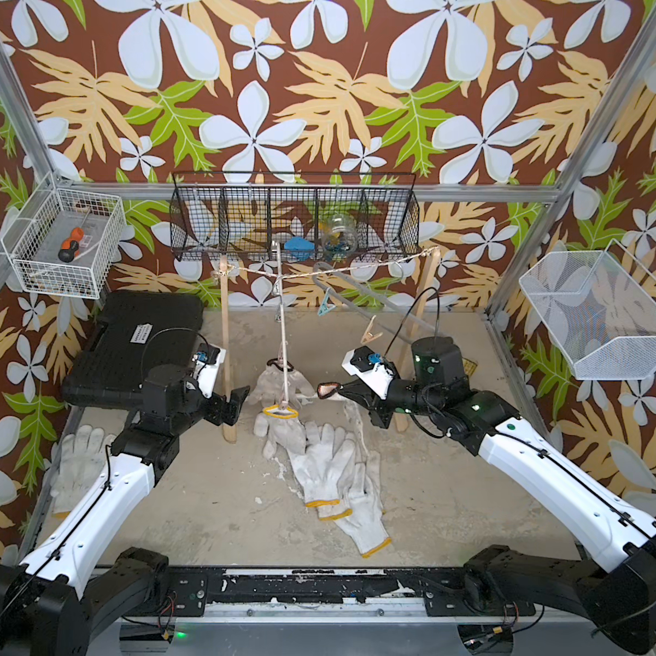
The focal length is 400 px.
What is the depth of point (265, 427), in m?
0.91
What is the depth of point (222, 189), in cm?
92.6
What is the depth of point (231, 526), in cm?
83.9
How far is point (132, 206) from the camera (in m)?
1.01
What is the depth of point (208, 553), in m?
0.81
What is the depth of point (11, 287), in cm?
81.0
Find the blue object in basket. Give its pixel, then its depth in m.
(297, 247), 0.959 m
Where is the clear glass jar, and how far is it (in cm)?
(341, 240), 99.5 cm
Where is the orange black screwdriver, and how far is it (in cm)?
(70, 247), 81.1 cm
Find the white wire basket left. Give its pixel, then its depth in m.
(66, 240), 0.817 m
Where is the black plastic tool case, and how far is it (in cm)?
(120, 357), 103.4 cm
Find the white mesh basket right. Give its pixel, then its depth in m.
(609, 317), 0.827 m
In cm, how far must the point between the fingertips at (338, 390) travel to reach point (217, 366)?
22.8
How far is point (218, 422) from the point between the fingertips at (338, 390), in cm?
23.0
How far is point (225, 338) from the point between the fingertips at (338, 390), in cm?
24.8
